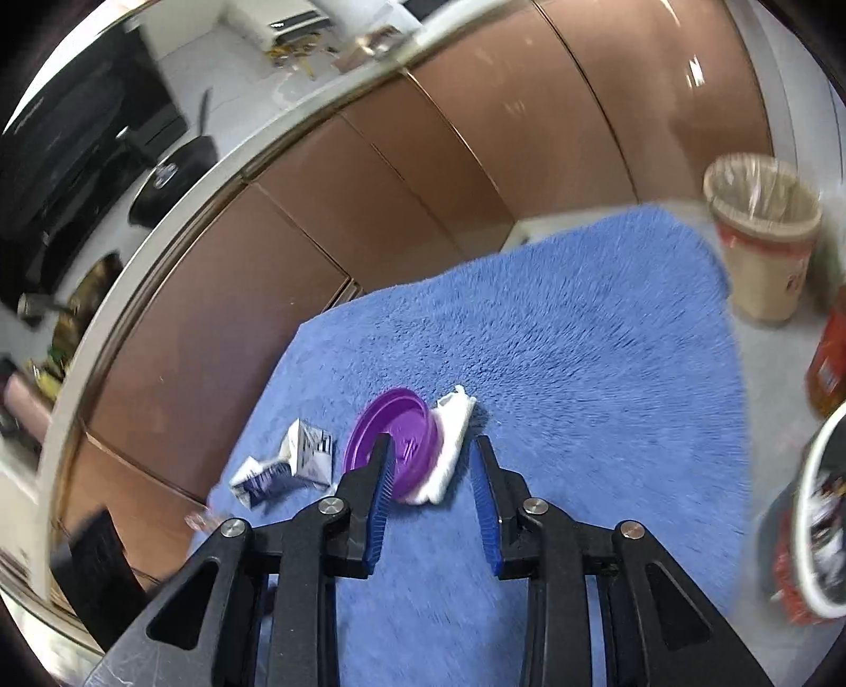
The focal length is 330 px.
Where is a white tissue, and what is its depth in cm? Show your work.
Location: (453, 411)
Edge pixels: (422, 504), (461, 386)
Span in pixels = sqrt((461 - 422)^2 + (504 - 386)^2) = 124 px
Real span ≈ 7.6 cm
Distance = focal length * real span / span in pixels = 330 * 7.6 / 124 = 20.2 cm
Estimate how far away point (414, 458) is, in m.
0.185
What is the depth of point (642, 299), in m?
0.170
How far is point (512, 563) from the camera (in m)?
0.065
